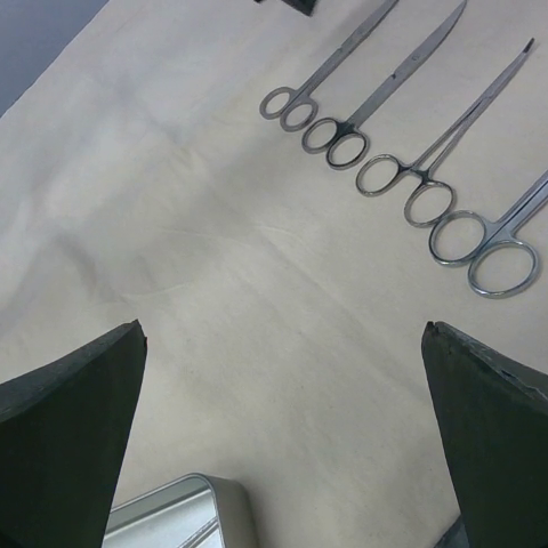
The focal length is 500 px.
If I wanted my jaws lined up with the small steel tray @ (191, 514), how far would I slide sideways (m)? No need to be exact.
My estimate is 0.05 m left.
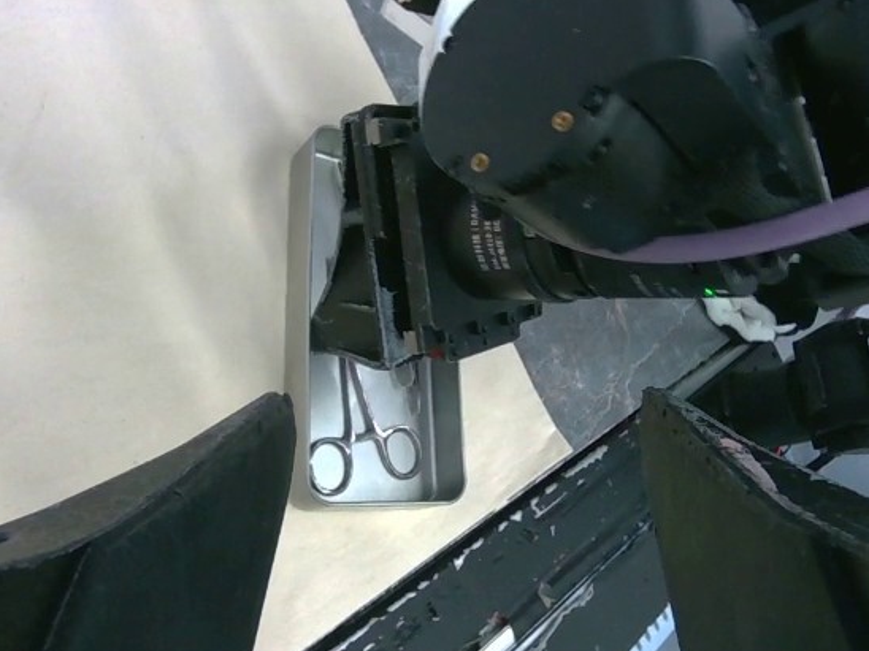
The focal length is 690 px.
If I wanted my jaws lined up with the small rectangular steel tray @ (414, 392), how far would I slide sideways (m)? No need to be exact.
My estimate is 0.03 m left.
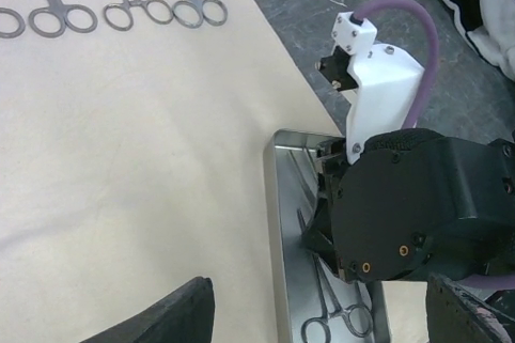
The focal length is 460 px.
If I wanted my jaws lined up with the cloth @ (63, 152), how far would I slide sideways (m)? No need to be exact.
My estimate is 0.20 m left.
